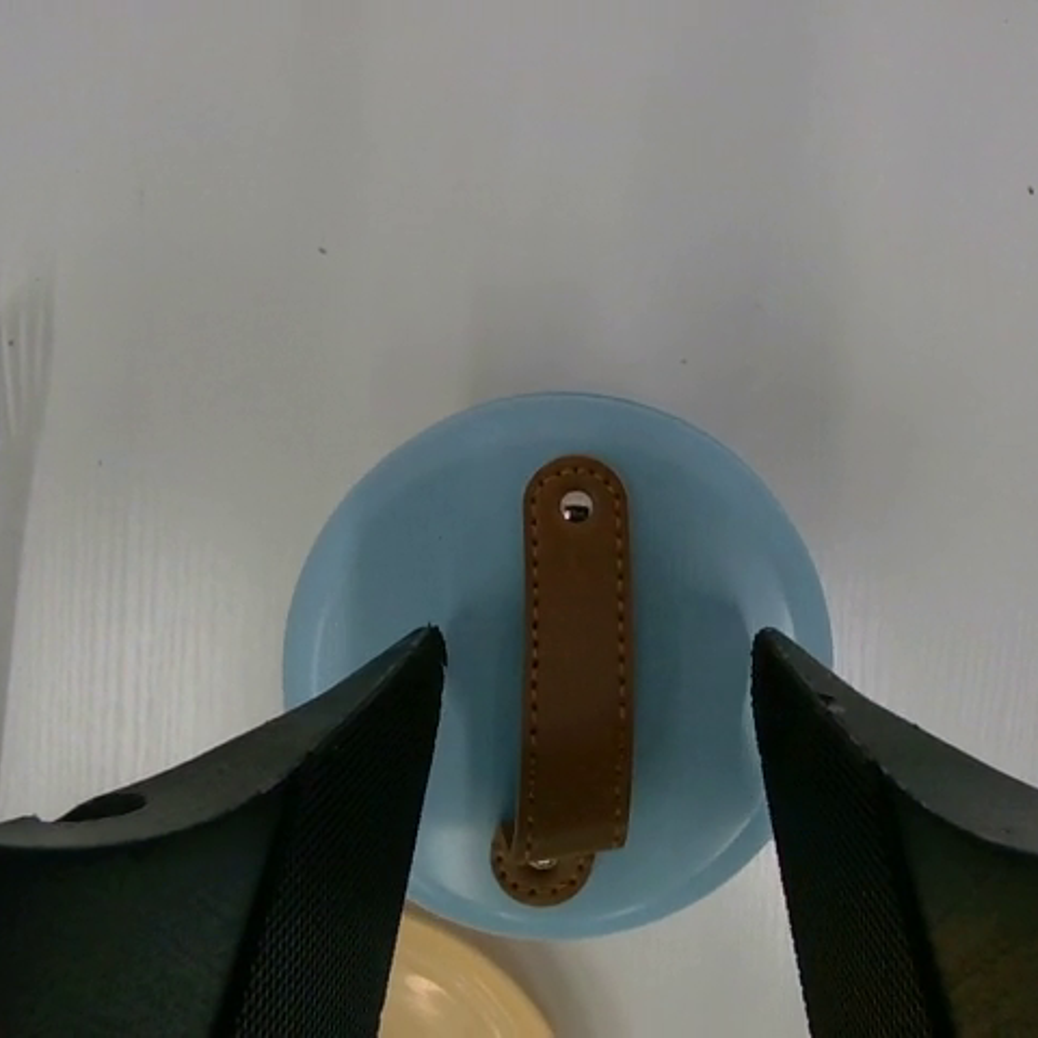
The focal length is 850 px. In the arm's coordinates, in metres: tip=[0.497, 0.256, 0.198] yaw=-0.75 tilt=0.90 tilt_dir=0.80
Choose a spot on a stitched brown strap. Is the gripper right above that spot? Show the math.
Stitched brown strap: at (576, 734)
Where the gripper would land: (590, 640)
Gap right in the image ≈ -0.003 m
Gap up in the image ≈ -0.016 m
Image right, in the arm's axes = (cos(yaw), sin(yaw)) = (cos(-0.75), sin(-0.75)) = (0.732, -0.682)
Image up, in the arm's axes = (-sin(yaw), cos(yaw)) = (0.682, 0.732)
Move = gap right * image right + gap up * image up = -0.003 * (0.732, -0.682) + (-0.016) * (0.682, 0.732) = (-0.013, -0.010) m
Goal = tip + move = (0.497, 0.256) + (-0.013, -0.010) = (0.484, 0.246) m
Length of the move = sqrt((-0.013)^2 + (-0.010)^2) = 0.016 m
Lined up (within 0.02 m)? 0.016 < 0.02, so yes
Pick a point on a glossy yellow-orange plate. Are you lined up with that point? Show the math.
Glossy yellow-orange plate: at (446, 993)
Where the gripper would land: (590, 640)
Gap right in the image ≈ -0.049 m
Gap up in the image ≈ -0.152 m
Image right, in the arm's axes = (cos(yaw), sin(yaw)) = (cos(-0.75), sin(-0.75)) = (0.732, -0.682)
Image up, in the arm's axes = (-sin(yaw), cos(yaw)) = (0.682, 0.732)
Move = gap right * image right + gap up * image up = -0.049 * (0.732, -0.682) + (-0.152) * (0.682, 0.732) = (-0.140, -0.078) m
Goal = tip + move = (0.497, 0.256) + (-0.140, -0.078) = (0.357, 0.178) m
Length of the move = sqrt((-0.140)^2 + (-0.078)^2) = 0.160 m
Lined up (within 0.02 m)? 0.160 >= 0.02, so no
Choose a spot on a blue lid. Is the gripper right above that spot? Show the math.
Blue lid: at (422, 546)
Where the gripper would land: (590, 640)
Gap right in the image ≈ -0.032 m
Gap up in the image ≈ 0.017 m
Image right, in the arm's axes = (cos(yaw), sin(yaw)) = (cos(-0.75), sin(-0.75)) = (0.732, -0.682)
Image up, in the arm's axes = (-sin(yaw), cos(yaw)) = (0.682, 0.732)
Move = gap right * image right + gap up * image up = -0.032 * (0.732, -0.682) + 0.017 * (0.682, 0.732) = (-0.012, 0.034) m
Goal = tip + move = (0.497, 0.256) + (-0.012, 0.034) = (0.485, 0.290) m
Length of the move = sqrt((-0.012)^2 + 0.034^2) = 0.036 m
Lined up (within 0.02 m)? 0.036 >= 0.02, so no
